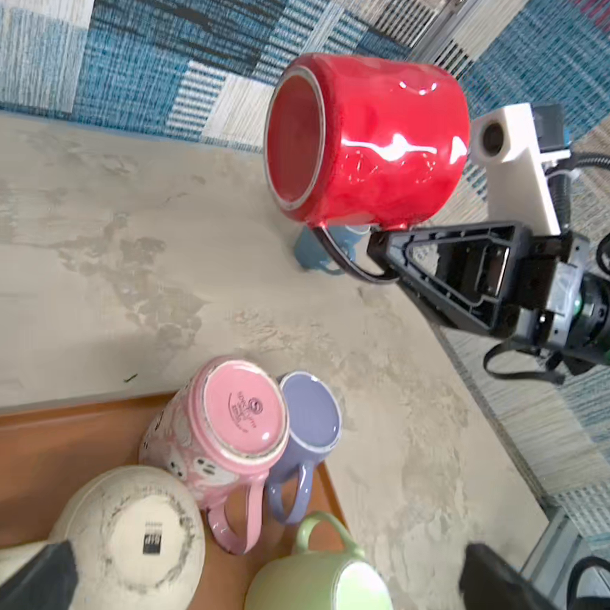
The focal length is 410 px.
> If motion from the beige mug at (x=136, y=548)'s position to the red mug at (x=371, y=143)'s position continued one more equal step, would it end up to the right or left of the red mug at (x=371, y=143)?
right
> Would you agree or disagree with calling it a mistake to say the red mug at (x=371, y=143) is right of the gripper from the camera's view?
disagree
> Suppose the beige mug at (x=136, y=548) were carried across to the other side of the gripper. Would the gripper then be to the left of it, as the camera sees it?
yes
